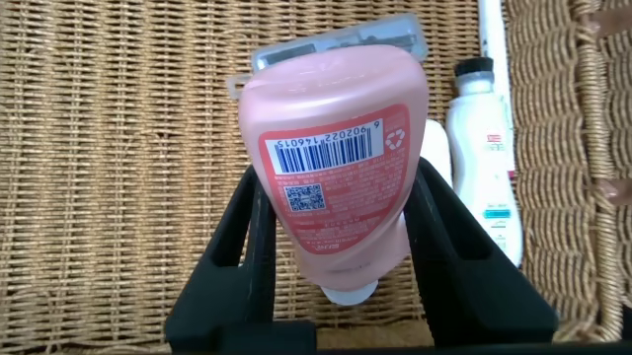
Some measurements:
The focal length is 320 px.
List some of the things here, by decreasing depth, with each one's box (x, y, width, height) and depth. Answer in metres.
1. white tube: [478, 0, 37, 178], 0.256 m
2. white plastic object: [252, 14, 177, 59], 0.235 m
3. white bottle: [447, 57, 76, 209], 0.224 m
4. white plastic object: [421, 119, 31, 68], 0.219 m
5. wicker basket: [0, 0, 632, 352], 0.211 m

